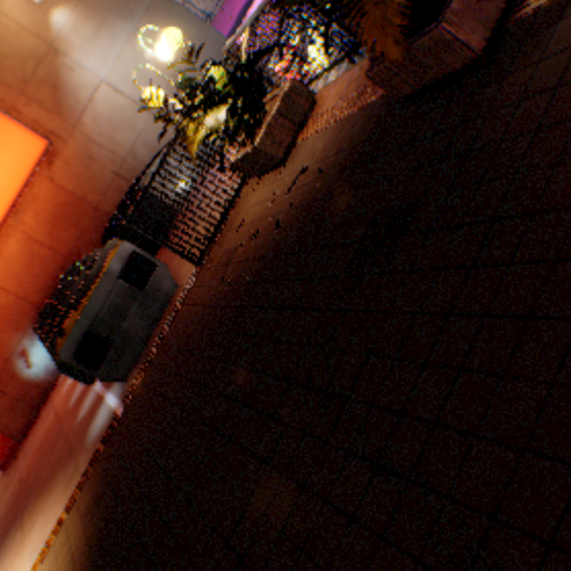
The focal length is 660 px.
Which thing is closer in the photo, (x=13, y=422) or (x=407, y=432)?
(x=407, y=432)

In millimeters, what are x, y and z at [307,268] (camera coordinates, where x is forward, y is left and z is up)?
(5690, -156, 137)

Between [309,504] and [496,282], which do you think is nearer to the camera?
[496,282]

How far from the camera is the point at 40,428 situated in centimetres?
1474

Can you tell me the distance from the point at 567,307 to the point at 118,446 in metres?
6.29

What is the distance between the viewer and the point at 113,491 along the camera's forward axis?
707 cm

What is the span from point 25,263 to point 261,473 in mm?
13559

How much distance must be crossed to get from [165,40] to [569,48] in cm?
600

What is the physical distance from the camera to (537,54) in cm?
429

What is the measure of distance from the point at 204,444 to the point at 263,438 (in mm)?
1080

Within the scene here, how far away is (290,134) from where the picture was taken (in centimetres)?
813

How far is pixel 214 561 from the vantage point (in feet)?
14.1

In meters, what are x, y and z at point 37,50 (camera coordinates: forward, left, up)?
(16.42, 6.38, 5.98)

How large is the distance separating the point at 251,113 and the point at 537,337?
6.18 metres

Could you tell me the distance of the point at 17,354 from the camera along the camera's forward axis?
1603 cm

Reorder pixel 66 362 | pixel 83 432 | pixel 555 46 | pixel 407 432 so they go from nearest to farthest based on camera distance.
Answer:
pixel 407 432 → pixel 555 46 → pixel 66 362 → pixel 83 432

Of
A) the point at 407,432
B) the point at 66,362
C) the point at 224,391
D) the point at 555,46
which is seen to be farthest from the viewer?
the point at 66,362

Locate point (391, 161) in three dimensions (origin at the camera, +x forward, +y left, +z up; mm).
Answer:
(5368, -810, 976)

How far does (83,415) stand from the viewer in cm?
1095

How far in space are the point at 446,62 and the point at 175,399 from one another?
417cm

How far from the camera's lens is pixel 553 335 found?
2877mm

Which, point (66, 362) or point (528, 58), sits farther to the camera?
point (66, 362)

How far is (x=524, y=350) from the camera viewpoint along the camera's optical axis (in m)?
2.97
